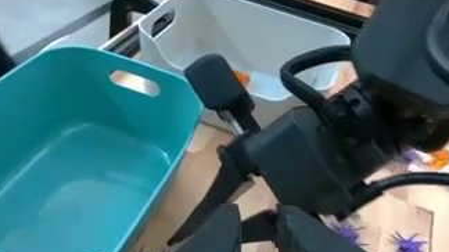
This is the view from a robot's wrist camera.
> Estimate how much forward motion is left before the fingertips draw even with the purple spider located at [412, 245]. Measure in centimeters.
approx. 23.0 cm
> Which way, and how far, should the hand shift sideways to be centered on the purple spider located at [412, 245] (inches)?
right by 5.9 in
